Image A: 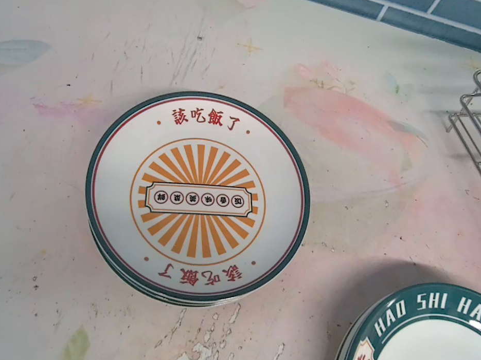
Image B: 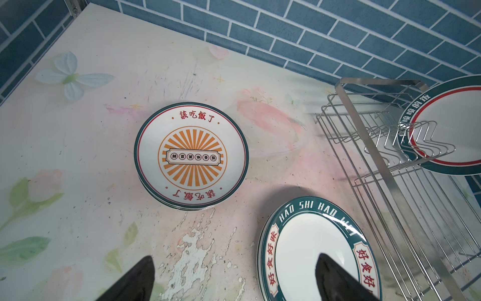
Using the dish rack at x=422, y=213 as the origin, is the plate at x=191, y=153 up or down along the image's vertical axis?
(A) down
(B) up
(B) up
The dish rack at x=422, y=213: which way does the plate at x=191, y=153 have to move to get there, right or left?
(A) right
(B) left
(A) right
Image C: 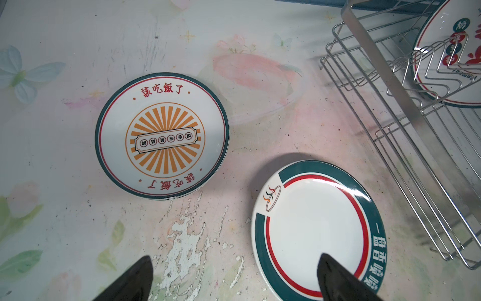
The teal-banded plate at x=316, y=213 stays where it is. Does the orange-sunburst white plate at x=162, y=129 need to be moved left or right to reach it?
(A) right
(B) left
(A) right
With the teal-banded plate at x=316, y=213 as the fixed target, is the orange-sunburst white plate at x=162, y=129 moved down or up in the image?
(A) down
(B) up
(A) down
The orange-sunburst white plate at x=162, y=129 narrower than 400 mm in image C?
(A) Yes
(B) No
(A) Yes
